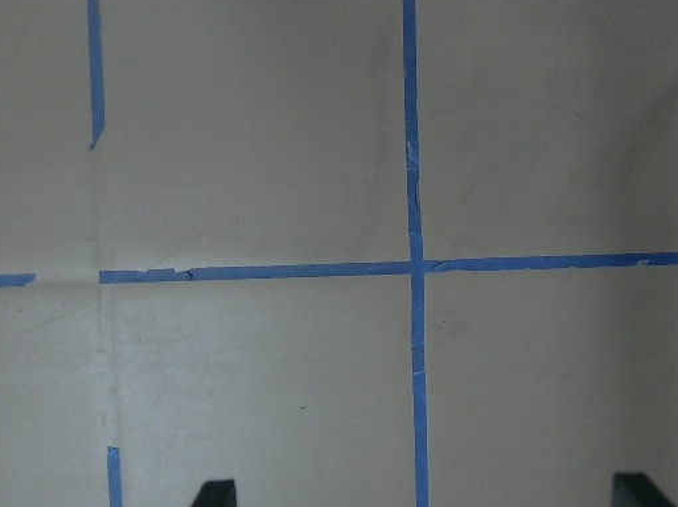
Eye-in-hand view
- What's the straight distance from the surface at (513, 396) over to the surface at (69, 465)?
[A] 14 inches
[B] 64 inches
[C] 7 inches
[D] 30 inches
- A
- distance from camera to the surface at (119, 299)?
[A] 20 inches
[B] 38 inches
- A
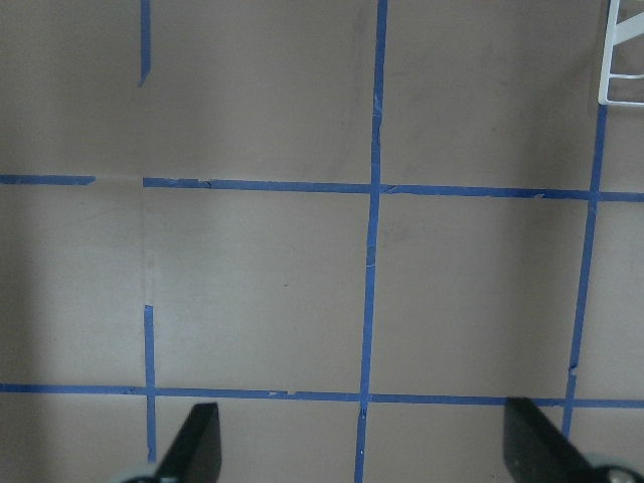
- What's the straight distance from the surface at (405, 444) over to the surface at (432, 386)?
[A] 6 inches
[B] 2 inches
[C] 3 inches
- C
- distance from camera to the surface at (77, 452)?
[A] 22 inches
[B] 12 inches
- A
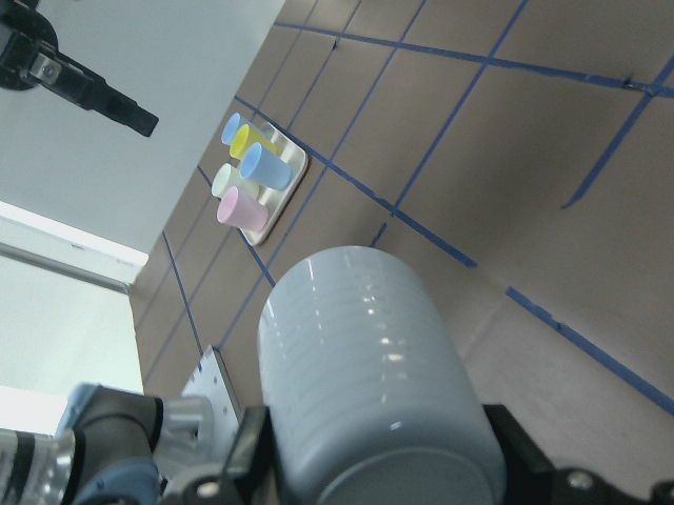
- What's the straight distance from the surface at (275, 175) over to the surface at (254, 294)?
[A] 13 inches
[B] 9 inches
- B
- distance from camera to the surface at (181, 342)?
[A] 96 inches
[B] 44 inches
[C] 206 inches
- B
